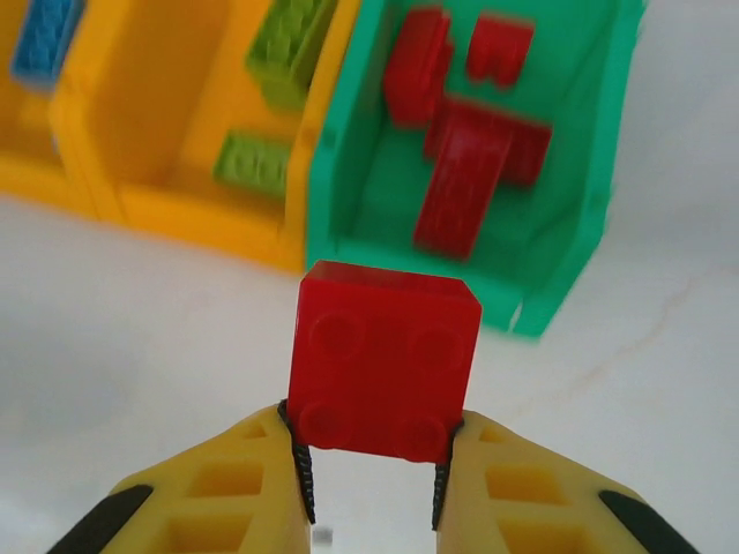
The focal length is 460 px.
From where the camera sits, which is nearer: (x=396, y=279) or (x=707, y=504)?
(x=396, y=279)

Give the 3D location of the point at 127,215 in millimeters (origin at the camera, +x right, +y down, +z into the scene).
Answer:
(-129, -33, 243)

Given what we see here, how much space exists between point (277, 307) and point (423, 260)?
96 millimetres

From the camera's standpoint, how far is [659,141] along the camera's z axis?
0.261 m

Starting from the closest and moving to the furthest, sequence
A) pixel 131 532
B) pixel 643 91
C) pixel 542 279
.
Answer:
pixel 131 532 < pixel 542 279 < pixel 643 91

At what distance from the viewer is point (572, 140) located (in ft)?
0.706

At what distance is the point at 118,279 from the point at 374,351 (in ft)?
0.822

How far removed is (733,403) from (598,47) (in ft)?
0.632

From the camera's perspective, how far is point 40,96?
30.1cm

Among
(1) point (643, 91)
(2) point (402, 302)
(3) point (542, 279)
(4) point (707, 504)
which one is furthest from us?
(1) point (643, 91)

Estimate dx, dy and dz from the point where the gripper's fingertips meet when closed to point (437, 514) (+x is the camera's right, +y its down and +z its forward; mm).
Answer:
(9, 2, -27)

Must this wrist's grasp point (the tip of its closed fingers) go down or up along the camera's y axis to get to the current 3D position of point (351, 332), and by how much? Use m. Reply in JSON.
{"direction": "up", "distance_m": 0.024}

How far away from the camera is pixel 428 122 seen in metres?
0.249

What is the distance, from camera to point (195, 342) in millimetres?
267

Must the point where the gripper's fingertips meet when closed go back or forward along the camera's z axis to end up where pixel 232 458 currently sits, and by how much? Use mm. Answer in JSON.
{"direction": "back", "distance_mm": 22}

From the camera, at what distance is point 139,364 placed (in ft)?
0.879

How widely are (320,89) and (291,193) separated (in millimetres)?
48

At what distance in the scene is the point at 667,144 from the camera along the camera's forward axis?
0.260 meters

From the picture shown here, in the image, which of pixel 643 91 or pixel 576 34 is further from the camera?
pixel 643 91

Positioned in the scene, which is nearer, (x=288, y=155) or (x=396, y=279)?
(x=396, y=279)

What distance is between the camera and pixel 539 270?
0.211 meters

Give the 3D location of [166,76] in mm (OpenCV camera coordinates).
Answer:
(-114, -114, 256)

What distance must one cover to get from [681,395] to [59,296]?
0.364 meters

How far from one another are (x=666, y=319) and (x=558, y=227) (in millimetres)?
98

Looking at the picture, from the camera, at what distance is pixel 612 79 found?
0.625 feet

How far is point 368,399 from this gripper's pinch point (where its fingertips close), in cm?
1.5

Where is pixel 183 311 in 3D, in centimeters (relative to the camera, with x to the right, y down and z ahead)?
(-11.0, 2.0, 27.1)
